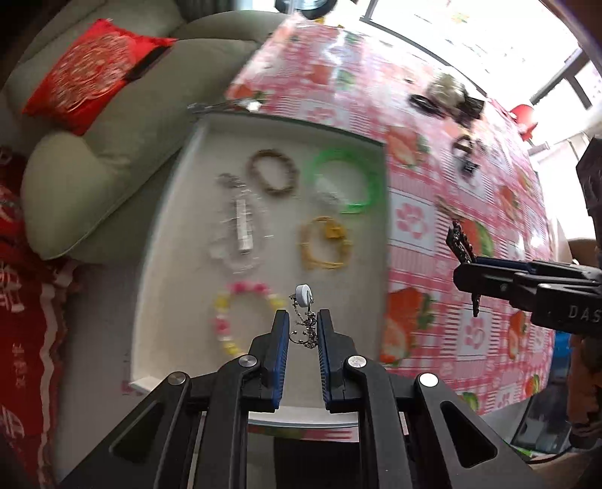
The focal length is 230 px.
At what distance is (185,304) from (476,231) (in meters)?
0.379

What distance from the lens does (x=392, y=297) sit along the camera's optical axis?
22.8 centimetres

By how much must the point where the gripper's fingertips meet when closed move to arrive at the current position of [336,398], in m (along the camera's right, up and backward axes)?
(0.011, -0.010, 0.067)

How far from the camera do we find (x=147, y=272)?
0.548ft

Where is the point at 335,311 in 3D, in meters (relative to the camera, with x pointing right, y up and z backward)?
(0.030, -0.051, -0.210)

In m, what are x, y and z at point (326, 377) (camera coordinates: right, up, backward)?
(0.008, -0.041, -0.072)

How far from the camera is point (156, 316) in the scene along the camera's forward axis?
0.181 m

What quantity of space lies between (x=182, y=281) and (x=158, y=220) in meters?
0.060

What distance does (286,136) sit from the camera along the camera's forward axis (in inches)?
9.48

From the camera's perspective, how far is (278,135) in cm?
24.0

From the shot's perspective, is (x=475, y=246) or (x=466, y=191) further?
(x=466, y=191)

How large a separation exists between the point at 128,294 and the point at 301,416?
83.2cm

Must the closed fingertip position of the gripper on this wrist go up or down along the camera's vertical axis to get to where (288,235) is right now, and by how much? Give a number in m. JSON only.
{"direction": "up", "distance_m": 0.055}

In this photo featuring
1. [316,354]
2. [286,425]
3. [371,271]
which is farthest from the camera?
[371,271]

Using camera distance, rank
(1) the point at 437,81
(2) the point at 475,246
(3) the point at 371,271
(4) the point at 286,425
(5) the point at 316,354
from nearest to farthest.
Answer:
1. (4) the point at 286,425
2. (5) the point at 316,354
3. (3) the point at 371,271
4. (2) the point at 475,246
5. (1) the point at 437,81

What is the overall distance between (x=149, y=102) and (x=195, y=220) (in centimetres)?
41.8

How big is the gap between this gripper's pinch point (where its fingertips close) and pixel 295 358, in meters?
0.086

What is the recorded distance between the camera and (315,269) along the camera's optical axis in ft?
0.708

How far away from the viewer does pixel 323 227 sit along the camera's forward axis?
226mm

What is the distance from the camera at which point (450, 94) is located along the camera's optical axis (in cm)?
31.6

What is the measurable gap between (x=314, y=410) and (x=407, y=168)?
0.305m

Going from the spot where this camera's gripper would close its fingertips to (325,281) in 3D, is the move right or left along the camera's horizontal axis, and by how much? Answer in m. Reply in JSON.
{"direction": "right", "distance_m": 0.021}

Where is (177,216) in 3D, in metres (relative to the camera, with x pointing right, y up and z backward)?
(-0.125, 0.040, -0.203)

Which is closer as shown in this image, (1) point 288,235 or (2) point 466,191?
(1) point 288,235

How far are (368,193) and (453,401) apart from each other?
230mm

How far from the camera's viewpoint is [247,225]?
0.214m

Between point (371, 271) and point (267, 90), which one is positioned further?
point (267, 90)
